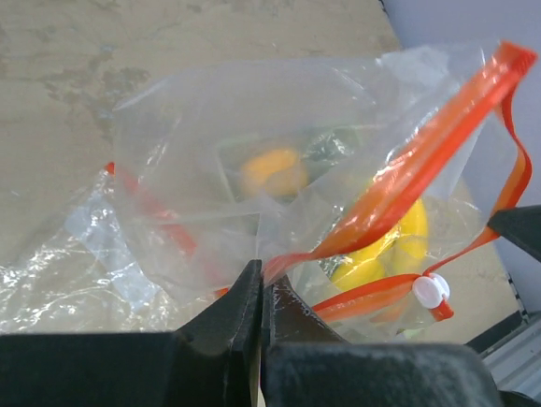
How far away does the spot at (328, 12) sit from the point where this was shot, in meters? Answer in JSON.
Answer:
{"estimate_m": 0.684}
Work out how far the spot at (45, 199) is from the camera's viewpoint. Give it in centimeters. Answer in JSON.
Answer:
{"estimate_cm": 41.8}
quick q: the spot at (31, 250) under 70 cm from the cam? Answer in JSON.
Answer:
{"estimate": true}
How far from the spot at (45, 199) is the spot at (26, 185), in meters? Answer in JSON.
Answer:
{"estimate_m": 0.025}
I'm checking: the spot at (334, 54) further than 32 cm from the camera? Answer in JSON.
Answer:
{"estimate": true}
